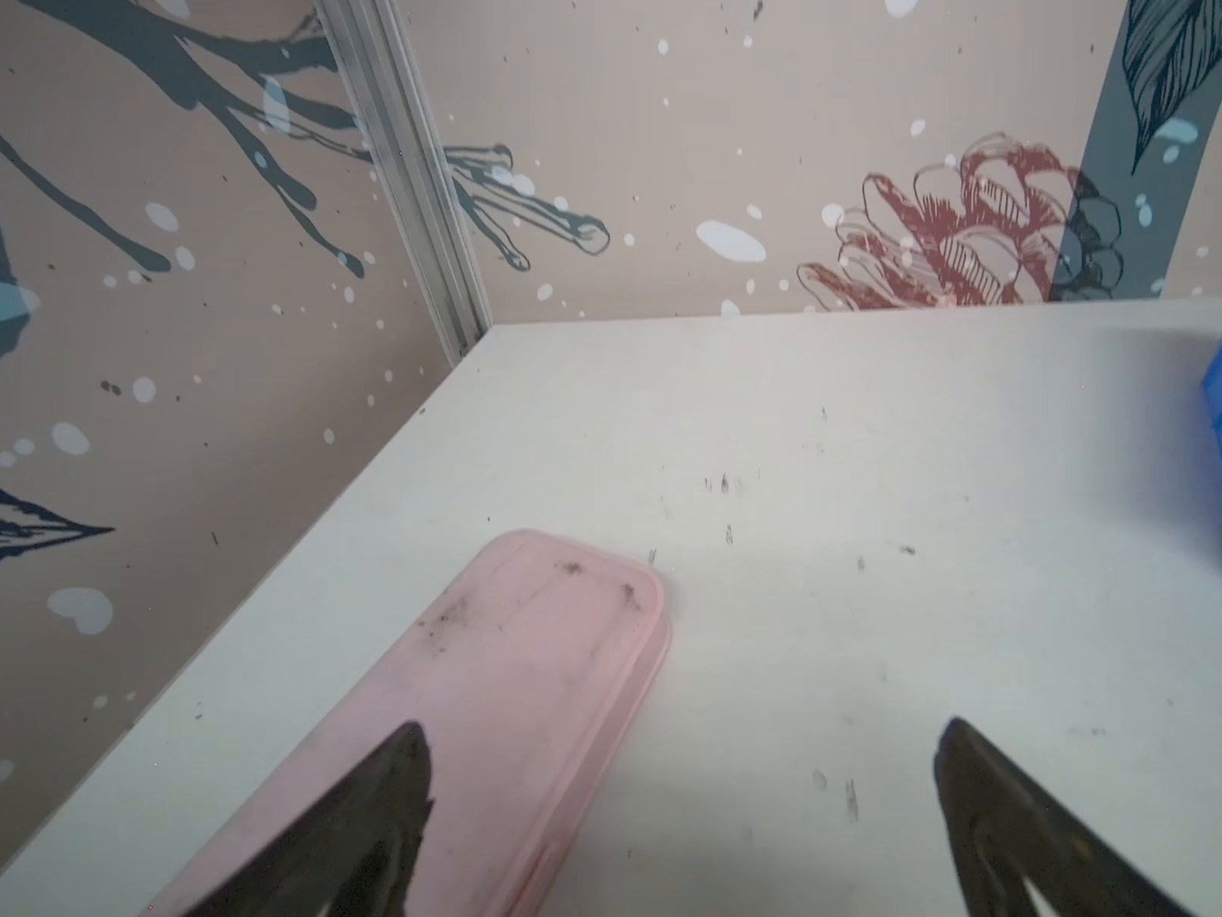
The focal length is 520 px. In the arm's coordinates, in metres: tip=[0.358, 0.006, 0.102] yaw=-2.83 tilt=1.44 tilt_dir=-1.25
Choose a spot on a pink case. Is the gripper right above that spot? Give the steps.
Pink case: pixel (518, 675)
Going straight down, the gripper lands: below the picture
Offset right in the picture ≈ -0.059 m
Offset up in the picture ≈ 0.054 m
Picture right, in the arm's axes = (cos(yaw), sin(yaw)) = (cos(-2.83), sin(-2.83)) = (-0.952, -0.307)
Picture up, in the arm's axes = (-sin(yaw), cos(yaw)) = (0.307, -0.952)
Move = offset right × picture right + offset up × picture up = -0.059 × (-0.952, -0.307) + 0.054 × (0.307, -0.952) = (0.073, -0.033) m
Target = tip + move = (0.358, 0.006) + (0.073, -0.033) = (0.431, -0.027) m
Distance to move = √(0.073² + (-0.033)²) = 0.080 m
Lined up (within 0.02 m)? 0.080 ≥ 0.02, so no
